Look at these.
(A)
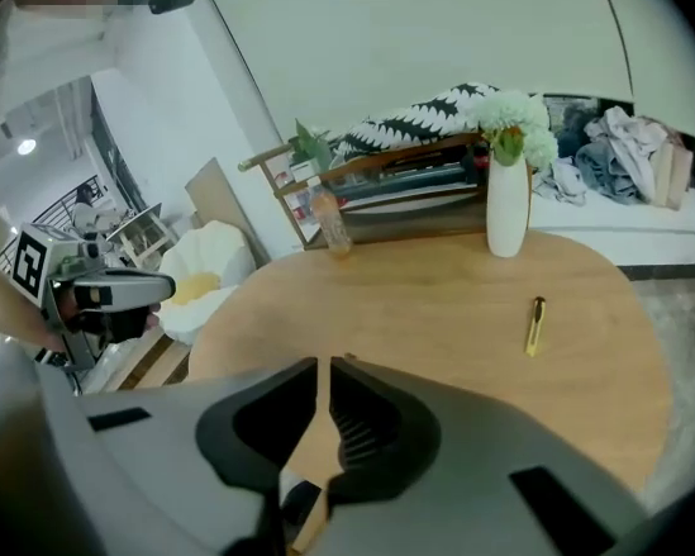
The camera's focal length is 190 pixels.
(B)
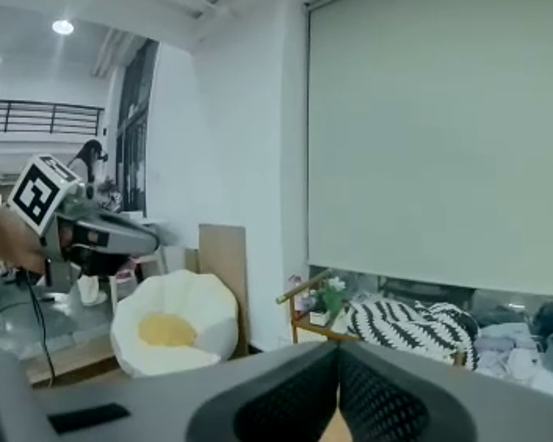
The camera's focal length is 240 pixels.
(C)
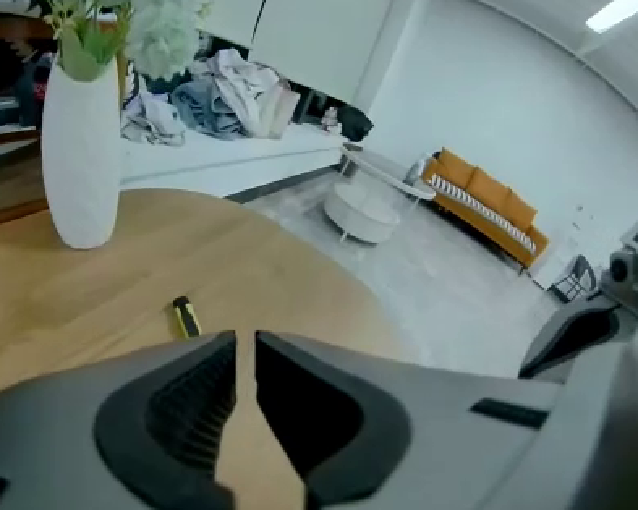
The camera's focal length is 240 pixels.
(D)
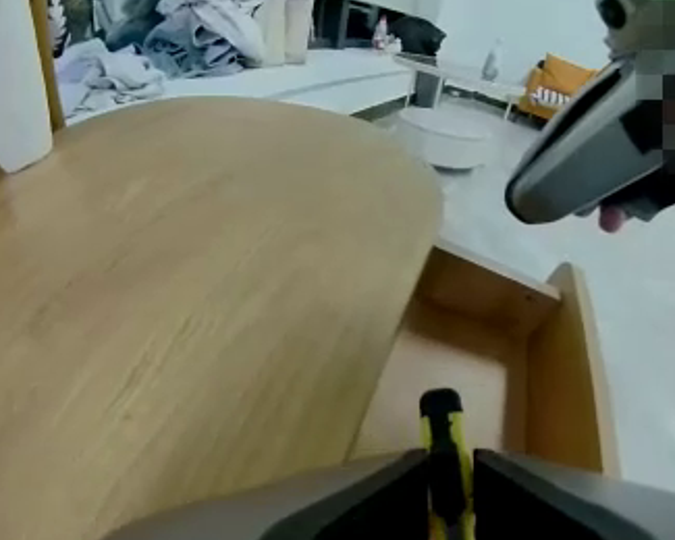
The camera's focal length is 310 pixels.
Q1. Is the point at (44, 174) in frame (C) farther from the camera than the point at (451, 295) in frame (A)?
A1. No

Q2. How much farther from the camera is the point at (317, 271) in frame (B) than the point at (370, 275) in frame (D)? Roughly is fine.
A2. 138 cm

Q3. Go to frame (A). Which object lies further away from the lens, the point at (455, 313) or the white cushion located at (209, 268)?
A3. The white cushion located at (209, 268)

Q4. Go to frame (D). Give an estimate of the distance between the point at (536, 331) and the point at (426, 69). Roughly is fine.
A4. 117 cm

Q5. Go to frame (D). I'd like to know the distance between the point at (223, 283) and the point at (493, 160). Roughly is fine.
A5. 187 cm

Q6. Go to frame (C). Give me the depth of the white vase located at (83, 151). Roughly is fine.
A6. 13 cm

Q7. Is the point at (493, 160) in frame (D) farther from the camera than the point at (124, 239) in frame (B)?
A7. Yes

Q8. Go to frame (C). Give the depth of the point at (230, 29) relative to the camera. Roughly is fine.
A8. 68 cm

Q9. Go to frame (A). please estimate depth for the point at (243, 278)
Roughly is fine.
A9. 109 cm

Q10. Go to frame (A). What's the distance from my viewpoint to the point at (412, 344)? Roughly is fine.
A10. 27 cm

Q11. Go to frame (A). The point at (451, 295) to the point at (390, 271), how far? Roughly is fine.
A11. 14 cm

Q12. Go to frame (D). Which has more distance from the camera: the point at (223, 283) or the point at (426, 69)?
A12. The point at (426, 69)

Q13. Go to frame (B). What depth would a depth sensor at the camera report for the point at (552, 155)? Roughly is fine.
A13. 55 cm

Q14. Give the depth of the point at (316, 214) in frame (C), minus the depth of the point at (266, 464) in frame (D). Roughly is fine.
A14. 150 cm

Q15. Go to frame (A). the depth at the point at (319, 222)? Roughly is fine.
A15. 46 cm

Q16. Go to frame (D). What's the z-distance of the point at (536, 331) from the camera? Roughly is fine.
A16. 25 cm

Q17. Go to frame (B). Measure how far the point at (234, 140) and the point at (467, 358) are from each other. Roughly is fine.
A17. 178 cm

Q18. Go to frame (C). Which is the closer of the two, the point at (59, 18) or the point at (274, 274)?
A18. The point at (59, 18)

